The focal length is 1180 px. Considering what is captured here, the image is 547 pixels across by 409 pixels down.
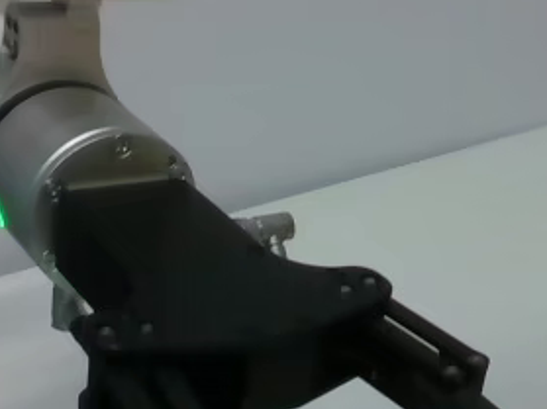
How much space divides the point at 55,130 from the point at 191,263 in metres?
0.073

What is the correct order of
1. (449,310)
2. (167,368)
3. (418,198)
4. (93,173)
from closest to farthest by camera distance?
(167,368)
(93,173)
(449,310)
(418,198)

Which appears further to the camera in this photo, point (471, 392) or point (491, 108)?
point (491, 108)

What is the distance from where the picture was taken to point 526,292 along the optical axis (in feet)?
2.026

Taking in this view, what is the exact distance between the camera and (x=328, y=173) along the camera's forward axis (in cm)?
88.9

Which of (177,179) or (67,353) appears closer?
(177,179)

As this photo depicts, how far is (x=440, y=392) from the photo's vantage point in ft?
0.961

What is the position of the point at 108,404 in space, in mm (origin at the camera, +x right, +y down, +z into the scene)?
(-39, 47, 283)

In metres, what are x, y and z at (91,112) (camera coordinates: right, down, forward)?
(-0.055, -0.028, 0.365)

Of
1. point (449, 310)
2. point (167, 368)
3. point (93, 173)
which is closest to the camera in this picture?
point (167, 368)

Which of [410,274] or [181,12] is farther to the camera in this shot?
[181,12]

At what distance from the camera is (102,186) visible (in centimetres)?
34.9

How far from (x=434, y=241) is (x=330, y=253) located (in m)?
0.066

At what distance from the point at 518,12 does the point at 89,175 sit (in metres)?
0.598

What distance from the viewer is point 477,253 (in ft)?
2.247

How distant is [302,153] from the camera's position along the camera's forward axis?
88.1cm

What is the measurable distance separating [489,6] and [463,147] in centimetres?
10.8

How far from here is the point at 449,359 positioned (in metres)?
0.294

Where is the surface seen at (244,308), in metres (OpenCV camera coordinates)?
(-0.007, 0.026, 0.294)

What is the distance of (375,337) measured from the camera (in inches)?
11.90

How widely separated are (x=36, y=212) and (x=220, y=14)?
512 millimetres

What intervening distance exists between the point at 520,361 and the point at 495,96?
391mm

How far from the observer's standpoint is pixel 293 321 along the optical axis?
0.290 metres
